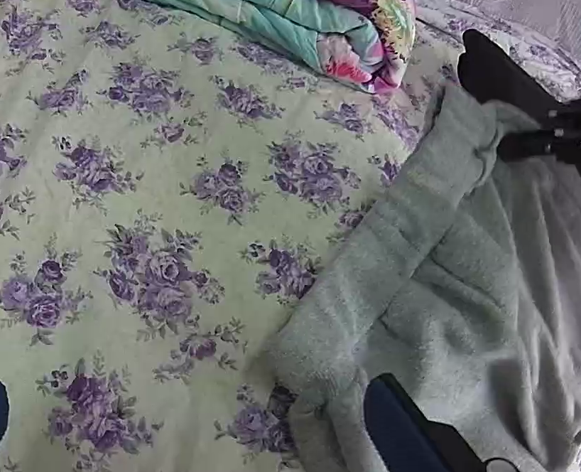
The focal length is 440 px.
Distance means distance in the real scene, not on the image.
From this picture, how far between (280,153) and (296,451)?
0.227 meters

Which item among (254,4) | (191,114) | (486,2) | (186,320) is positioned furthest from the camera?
(486,2)

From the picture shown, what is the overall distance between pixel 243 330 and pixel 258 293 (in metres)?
0.027

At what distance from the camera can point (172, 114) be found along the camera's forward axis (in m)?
0.328

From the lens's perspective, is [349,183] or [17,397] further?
[349,183]

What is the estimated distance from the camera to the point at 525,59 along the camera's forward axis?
64.5 centimetres

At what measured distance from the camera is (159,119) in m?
0.320

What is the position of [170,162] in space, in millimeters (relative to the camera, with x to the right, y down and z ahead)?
(-85, -54, 304)

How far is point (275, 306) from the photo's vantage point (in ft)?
0.902

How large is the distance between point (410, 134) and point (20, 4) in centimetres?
43.2

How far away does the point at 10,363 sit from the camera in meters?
0.185

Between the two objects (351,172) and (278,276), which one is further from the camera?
(351,172)

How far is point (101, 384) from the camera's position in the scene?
202 millimetres

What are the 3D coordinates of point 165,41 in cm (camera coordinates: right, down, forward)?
(-11.0, -18.8, 37.8)

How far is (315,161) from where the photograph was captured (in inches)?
14.16

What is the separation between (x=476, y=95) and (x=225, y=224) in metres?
0.390

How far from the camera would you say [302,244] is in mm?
309

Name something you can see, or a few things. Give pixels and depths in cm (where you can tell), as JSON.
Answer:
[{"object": "purple-flowered quilt", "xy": [49, 217], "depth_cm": 24.0}, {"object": "rumpled grey fleece pants", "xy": [461, 302]}]
